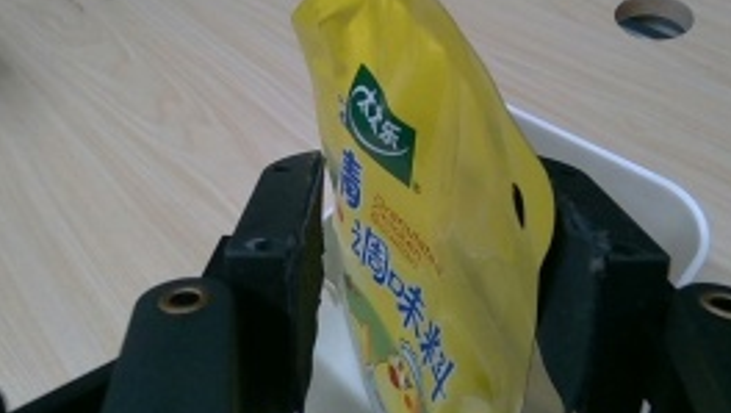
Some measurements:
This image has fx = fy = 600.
**What's the depth of the spot at [715, 37] in this frame? A rough figure will do.**
Around 38 cm.

**What's the depth of the pouch at [411, 187] in this frame? A rough figure will do.**
Around 8 cm.

**What's the depth of the spot at [502, 153] in this frame? A rough figure will do.**
Around 8 cm.

**What's the depth of the spot at [112, 250] in this frame? A rough figure will do.**
Around 36 cm.

**What's the depth of the spot at [366, 81] in this frame? A rough figure will do.**
Around 8 cm.

